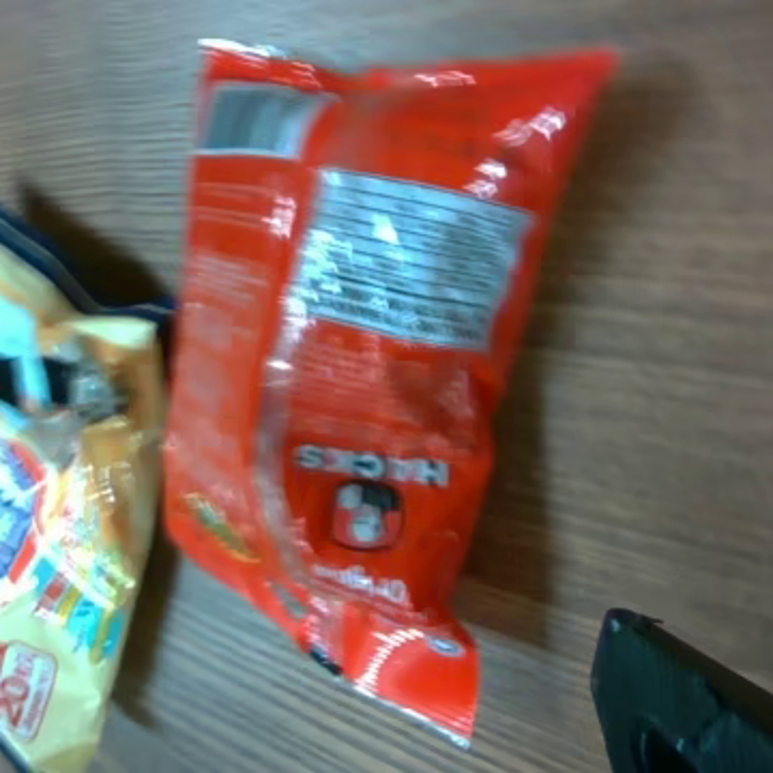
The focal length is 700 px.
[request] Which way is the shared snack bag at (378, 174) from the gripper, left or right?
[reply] right
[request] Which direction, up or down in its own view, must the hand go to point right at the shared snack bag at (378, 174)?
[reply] up
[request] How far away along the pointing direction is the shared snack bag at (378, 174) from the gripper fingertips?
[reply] 0.076 meters
